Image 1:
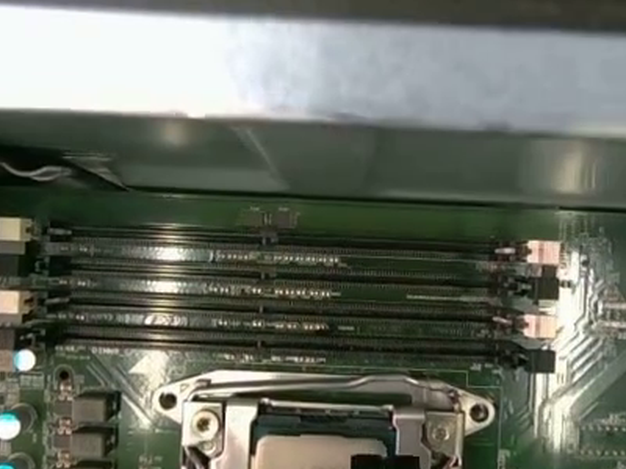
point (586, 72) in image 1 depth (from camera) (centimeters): 3.9
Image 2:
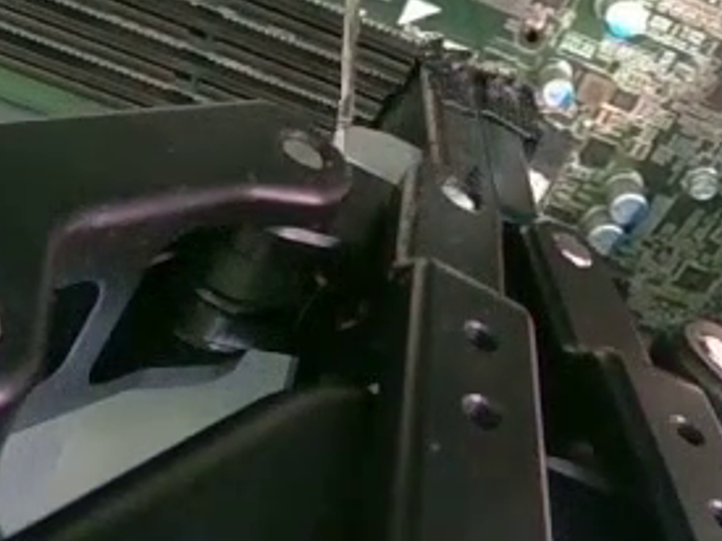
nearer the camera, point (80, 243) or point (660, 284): point (80, 243)
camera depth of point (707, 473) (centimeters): 8.9
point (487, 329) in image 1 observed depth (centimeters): 18.3
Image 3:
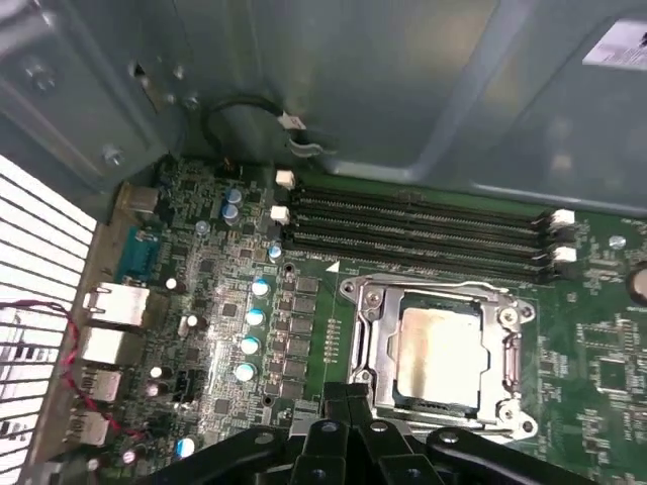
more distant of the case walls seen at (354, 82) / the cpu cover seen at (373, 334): cpu cover
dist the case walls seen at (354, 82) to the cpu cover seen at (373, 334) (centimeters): 11.6
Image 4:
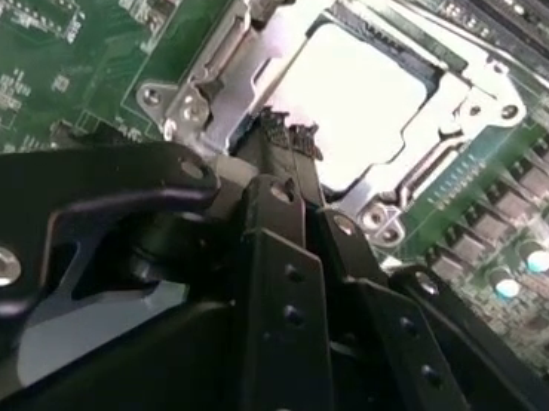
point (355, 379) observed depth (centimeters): 8.9
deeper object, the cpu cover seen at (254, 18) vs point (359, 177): point (359, 177)
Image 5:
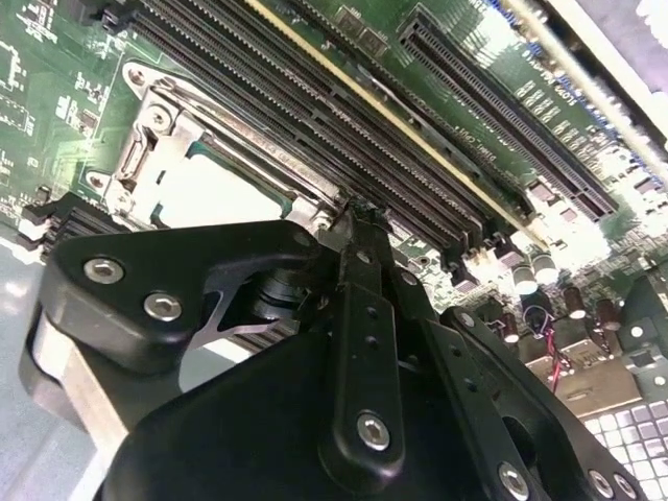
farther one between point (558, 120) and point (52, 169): point (52, 169)
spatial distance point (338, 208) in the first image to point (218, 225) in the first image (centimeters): 3.6
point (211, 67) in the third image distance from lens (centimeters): 15.9
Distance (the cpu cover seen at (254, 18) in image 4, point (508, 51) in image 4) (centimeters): 7.4
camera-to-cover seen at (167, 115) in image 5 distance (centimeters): 13.8
